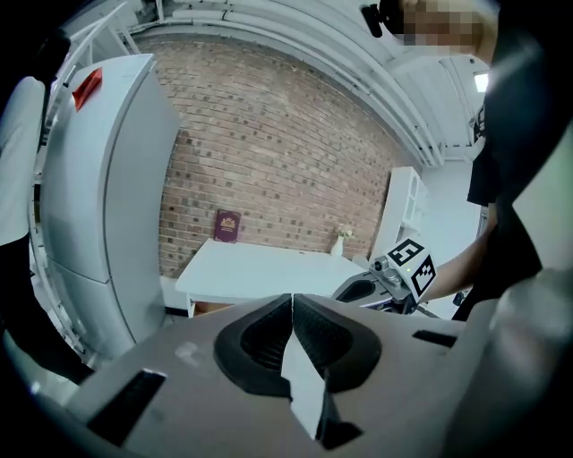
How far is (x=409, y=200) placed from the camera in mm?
1244

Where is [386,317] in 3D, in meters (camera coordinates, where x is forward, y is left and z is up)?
(0.054, -0.051, -0.046)

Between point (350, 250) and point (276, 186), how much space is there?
1070 mm

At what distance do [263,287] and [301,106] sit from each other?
1327 mm

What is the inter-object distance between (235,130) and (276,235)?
84.2 cm

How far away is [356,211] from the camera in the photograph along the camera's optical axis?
1338mm

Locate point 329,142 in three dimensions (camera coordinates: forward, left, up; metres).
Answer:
(1.054, -0.364, 0.771)

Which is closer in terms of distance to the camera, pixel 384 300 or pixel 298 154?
pixel 384 300

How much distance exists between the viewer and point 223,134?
761 mm

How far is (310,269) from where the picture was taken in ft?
2.75

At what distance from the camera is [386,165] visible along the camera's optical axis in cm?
138.3

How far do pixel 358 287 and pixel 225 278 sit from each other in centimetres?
49.7

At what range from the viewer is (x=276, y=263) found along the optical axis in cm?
80.7

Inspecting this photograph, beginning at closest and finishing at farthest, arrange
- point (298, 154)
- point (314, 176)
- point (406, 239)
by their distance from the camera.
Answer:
point (406, 239), point (298, 154), point (314, 176)

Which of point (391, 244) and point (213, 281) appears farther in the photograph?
point (391, 244)

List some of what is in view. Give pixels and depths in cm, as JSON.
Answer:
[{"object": "brick wall", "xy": [268, 160], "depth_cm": 91.6}]

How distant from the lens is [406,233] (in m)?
1.65

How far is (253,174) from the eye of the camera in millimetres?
906
